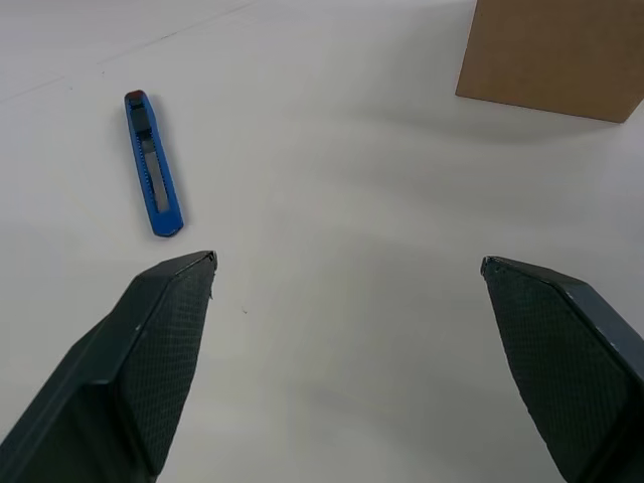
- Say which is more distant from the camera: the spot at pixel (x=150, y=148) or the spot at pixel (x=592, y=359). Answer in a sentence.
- Comparing the spot at pixel (x=592, y=359) and the spot at pixel (x=150, y=148), the more distant object is the spot at pixel (x=150, y=148).
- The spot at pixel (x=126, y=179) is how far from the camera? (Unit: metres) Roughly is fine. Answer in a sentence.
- The camera sees the spot at pixel (x=126, y=179) at a depth of 0.23 m.
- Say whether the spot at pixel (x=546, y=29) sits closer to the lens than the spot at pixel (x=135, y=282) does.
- no
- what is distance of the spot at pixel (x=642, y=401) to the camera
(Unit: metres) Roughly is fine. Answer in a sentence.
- From where the picture was taken, the spot at pixel (x=642, y=401) is about 0.06 m away.
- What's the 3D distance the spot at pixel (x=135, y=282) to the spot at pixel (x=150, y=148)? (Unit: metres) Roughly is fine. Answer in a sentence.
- The spot at pixel (x=135, y=282) and the spot at pixel (x=150, y=148) sit about 0.19 m from each other.
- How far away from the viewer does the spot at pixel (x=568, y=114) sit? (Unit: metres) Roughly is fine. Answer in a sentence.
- Along the camera's viewing axis, the spot at pixel (x=568, y=114) is 0.23 m out.
